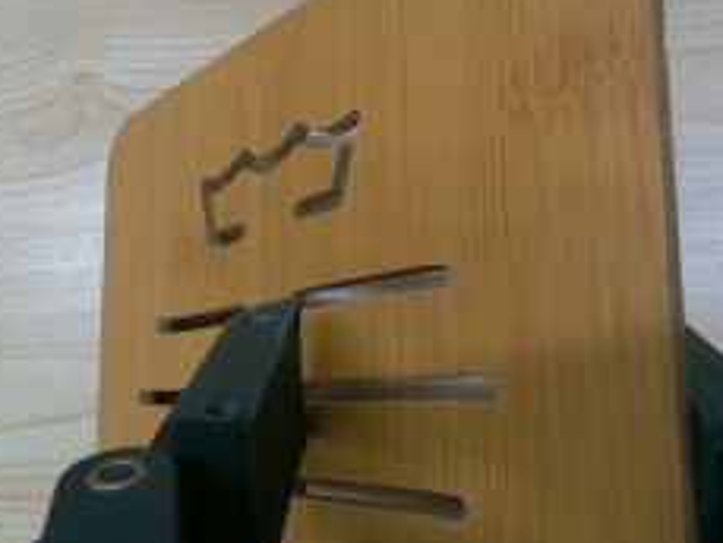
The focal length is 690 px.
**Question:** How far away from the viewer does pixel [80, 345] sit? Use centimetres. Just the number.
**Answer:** 17.5

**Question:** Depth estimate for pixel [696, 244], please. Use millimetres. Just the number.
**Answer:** 141

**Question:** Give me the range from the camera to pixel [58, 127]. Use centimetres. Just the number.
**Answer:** 18.8

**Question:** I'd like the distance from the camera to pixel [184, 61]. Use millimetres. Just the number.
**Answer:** 181

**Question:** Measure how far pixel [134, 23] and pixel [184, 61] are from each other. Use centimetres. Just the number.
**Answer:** 2.0

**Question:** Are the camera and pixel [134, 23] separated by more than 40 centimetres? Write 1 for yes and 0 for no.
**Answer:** 0

